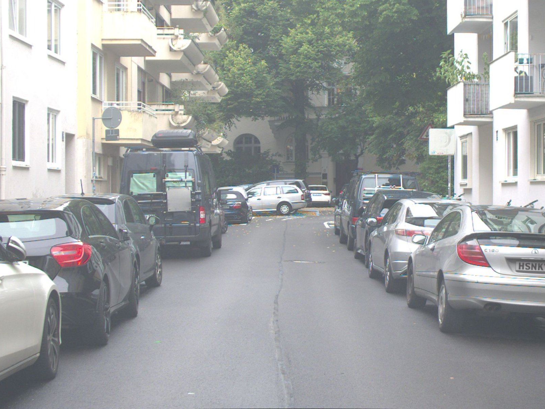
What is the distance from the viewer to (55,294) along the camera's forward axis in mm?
9004

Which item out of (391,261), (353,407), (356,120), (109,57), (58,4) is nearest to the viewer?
(353,407)

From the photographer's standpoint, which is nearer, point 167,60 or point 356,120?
point 167,60

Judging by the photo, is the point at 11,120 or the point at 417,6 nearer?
the point at 11,120

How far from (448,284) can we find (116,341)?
13.2ft

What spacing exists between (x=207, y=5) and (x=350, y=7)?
11.9 meters

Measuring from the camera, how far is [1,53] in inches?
909

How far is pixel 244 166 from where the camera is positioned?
7809 cm

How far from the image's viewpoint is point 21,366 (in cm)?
794

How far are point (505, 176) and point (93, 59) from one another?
37.8 ft

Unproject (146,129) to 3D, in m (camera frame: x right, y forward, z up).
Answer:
(-3.68, 34.17, 2.18)

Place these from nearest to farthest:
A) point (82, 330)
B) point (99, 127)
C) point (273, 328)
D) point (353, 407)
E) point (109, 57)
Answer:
1. point (353, 407)
2. point (82, 330)
3. point (273, 328)
4. point (99, 127)
5. point (109, 57)

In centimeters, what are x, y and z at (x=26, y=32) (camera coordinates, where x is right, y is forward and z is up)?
(-538, 2557, 373)

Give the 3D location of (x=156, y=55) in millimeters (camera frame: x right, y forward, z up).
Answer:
(-3699, 37174, 4720)

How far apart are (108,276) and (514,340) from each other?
15.3 ft

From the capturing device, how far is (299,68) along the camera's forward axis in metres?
70.0

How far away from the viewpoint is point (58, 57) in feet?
92.9

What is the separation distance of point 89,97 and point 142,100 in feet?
27.5

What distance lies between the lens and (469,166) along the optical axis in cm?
3626

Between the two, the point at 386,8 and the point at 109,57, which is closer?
the point at 109,57

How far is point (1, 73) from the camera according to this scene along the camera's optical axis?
23.1 meters

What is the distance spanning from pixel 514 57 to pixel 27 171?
12585 mm

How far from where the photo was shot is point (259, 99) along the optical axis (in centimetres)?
6955
